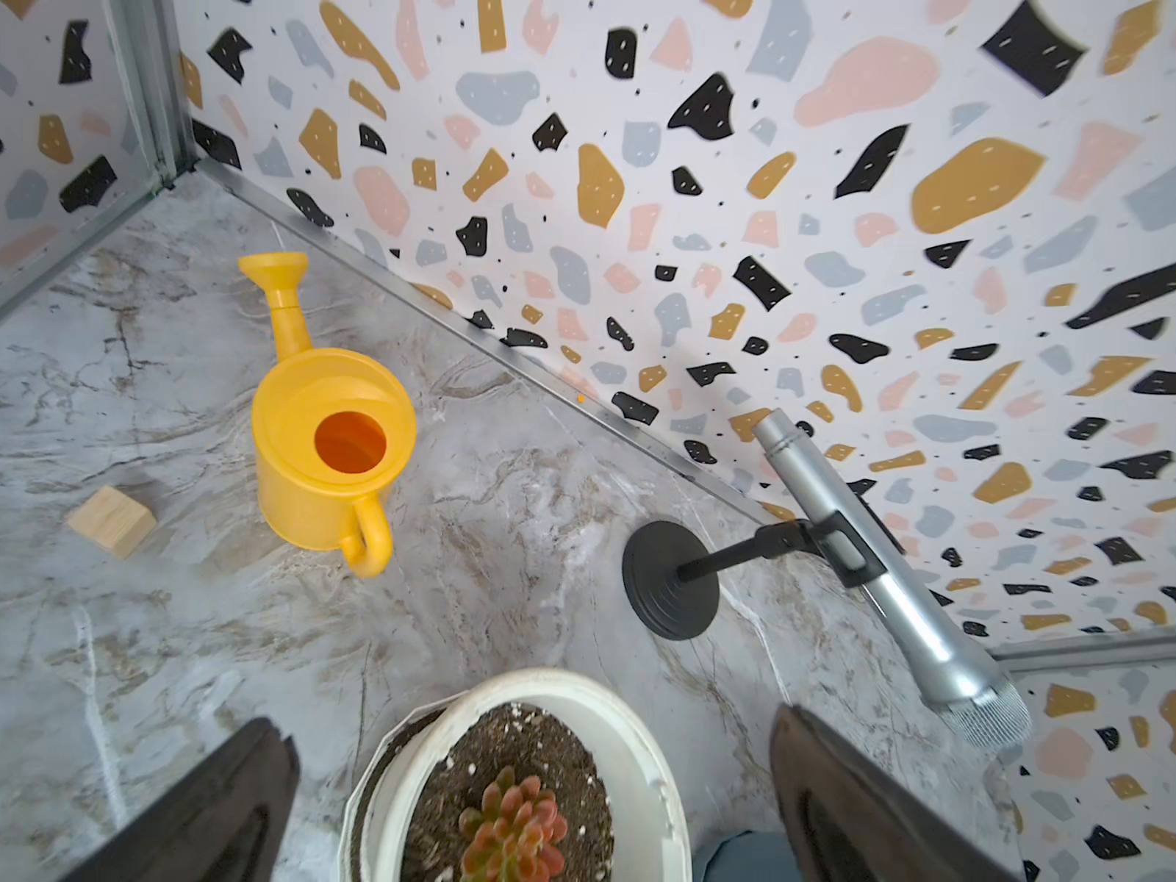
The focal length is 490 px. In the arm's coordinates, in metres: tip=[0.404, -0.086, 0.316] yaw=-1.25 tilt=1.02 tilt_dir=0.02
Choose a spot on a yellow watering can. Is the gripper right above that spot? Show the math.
Yellow watering can: pixel (331, 409)
Spot straight below the gripper: (342, 741)
Gap right in the image: about -0.048 m
Gap up in the image: about 0.169 m
Image right, in the arm's axes = (cos(yaw), sin(yaw)) = (cos(-1.25), sin(-1.25)) = (0.315, -0.949)
Image up, in the arm's axes = (-sin(yaw), cos(yaw)) = (0.949, 0.315)
Move = gap right * image right + gap up * image up = -0.048 * (0.315, -0.949) + 0.169 * (0.949, 0.315) = (0.145, 0.099) m
New position = tip + move = (0.404, -0.086) + (0.145, 0.099) = (0.549, 0.013) m
Distance to move = sqrt(0.145^2 + 0.099^2) = 0.176 m
Lined up (within 0.02 m)? 0.176 >= 0.02, so no
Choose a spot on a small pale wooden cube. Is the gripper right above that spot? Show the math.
Small pale wooden cube: pixel (111, 519)
Spot straight below the gripper: (342, 741)
Gap right in the image: about -0.161 m
Gap up in the image: about 0.117 m
Image right, in the arm's axes = (cos(yaw), sin(yaw)) = (cos(-1.25), sin(-1.25)) = (0.315, -0.949)
Image up, in the arm's axes = (-sin(yaw), cos(yaw)) = (0.949, 0.315)
Move = gap right * image right + gap up * image up = -0.161 * (0.315, -0.949) + 0.117 * (0.949, 0.315) = (0.060, 0.190) m
New position = tip + move = (0.404, -0.086) + (0.060, 0.190) = (0.464, 0.104) m
Distance to move = sqrt(0.060^2 + 0.190^2) = 0.199 m
Lined up (within 0.02 m)? 0.199 >= 0.02, so no
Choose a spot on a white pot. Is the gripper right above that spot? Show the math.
White pot: pixel (645, 806)
Spot straight below the gripper: (342, 741)
Gap right in the image: about 0.152 m
Gap up in the image: about -0.033 m
Image right, in the arm's axes = (cos(yaw), sin(yaw)) = (cos(-1.25), sin(-1.25)) = (0.315, -0.949)
Image up, in the arm's axes = (-sin(yaw), cos(yaw)) = (0.949, 0.315)
Move = gap right * image right + gap up * image up = 0.152 * (0.315, -0.949) + (-0.033) * (0.949, 0.315) = (0.017, -0.155) m
New position = tip + move = (0.404, -0.086) + (0.017, -0.155) = (0.421, -0.241) m
Distance to move = sqrt(0.017^2 + (-0.155)^2) = 0.156 m
Lined up (within 0.02 m)? 0.156 >= 0.02, so no
